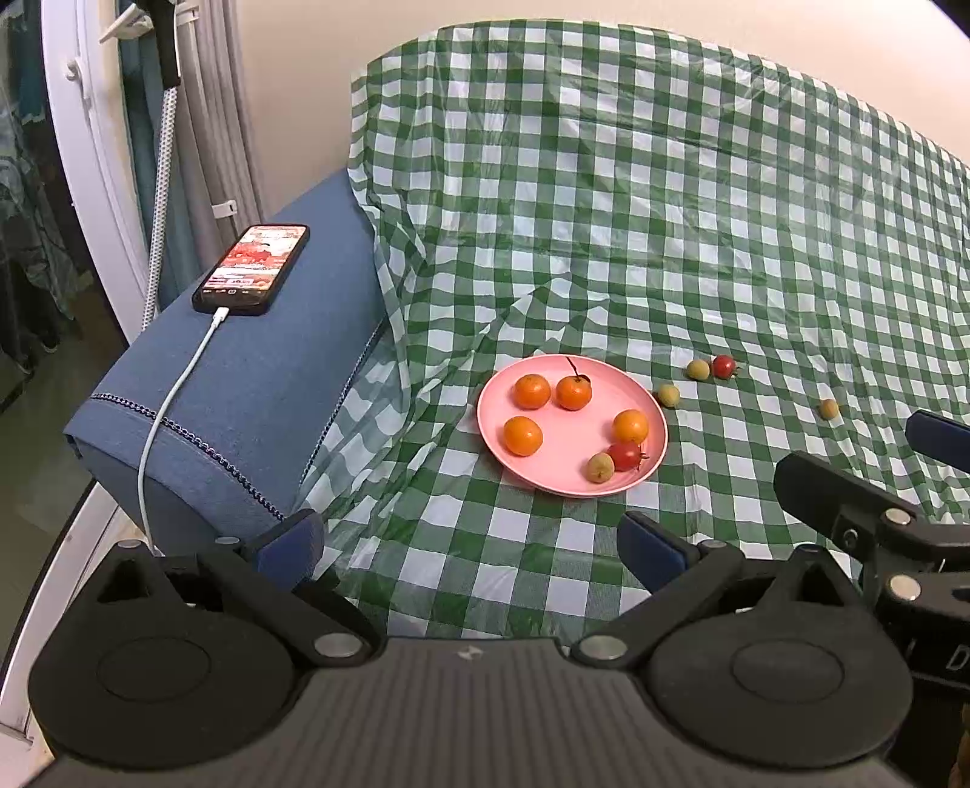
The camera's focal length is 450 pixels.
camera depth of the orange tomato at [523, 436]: 424 mm
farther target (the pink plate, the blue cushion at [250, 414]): The pink plate
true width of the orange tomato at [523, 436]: 39 mm
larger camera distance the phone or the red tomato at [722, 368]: The red tomato
